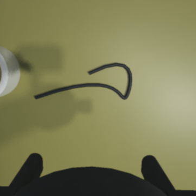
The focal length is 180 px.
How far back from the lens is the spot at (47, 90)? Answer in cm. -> The camera is separated from the spot at (47, 90) by 35 cm.
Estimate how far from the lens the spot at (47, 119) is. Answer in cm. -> The range from the camera to the spot at (47, 119) is 36 cm.
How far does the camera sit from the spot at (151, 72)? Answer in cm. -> Relative to the camera, the spot at (151, 72) sits at a depth of 34 cm.
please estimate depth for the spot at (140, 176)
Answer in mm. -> In camera coordinates, the spot at (140, 176) has a depth of 384 mm.
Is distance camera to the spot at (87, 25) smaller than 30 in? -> Yep.
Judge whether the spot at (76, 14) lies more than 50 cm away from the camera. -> Nope.
